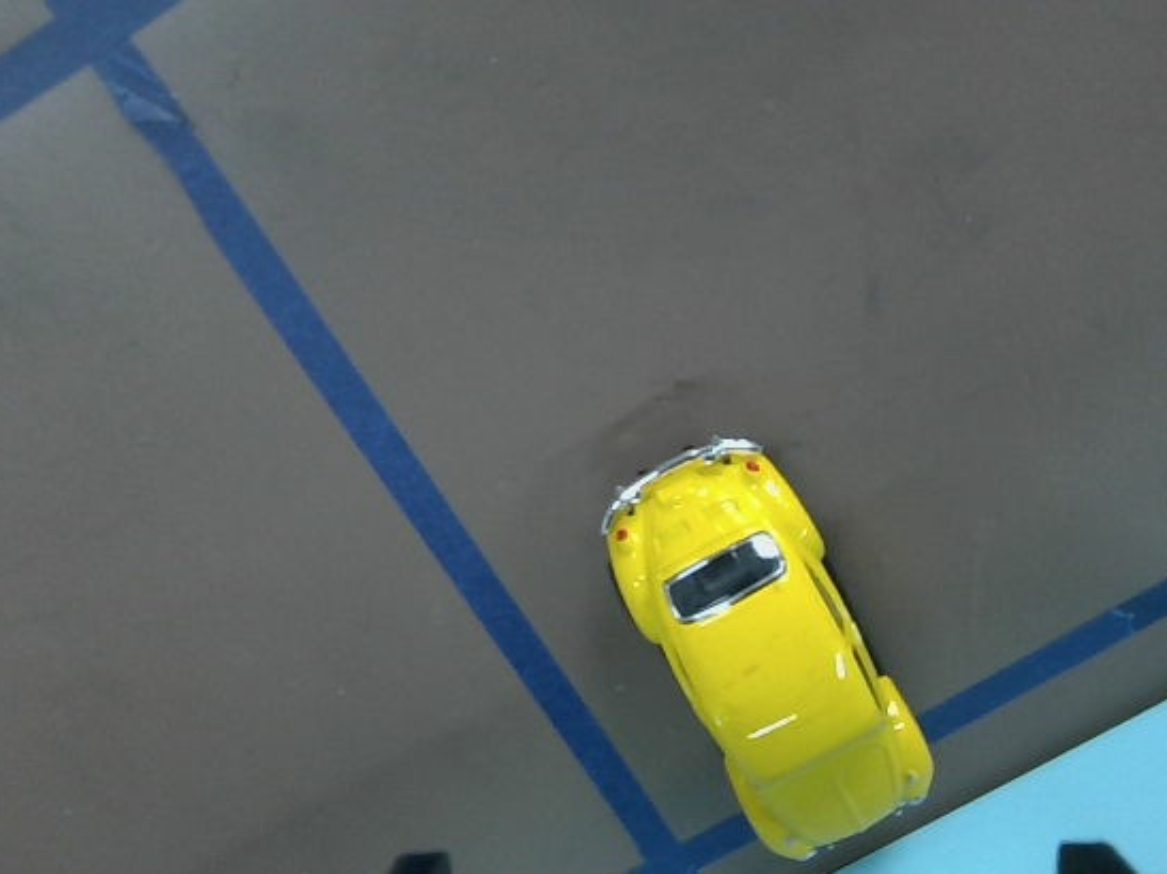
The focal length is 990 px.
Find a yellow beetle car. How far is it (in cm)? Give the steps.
Location: (715, 544)
Endpoints: (665, 461), (858, 831)
Size in pixels = √((858 − 665)² + (831 − 461)²) = 417 px
Physical size ≈ 9.5 cm
Distance from the camera = focal length × physical size / size in pixels = 990 × 9.5 / 417 = 22.6 cm
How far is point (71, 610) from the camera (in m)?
0.232
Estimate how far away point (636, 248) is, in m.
0.218
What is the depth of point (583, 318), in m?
0.221
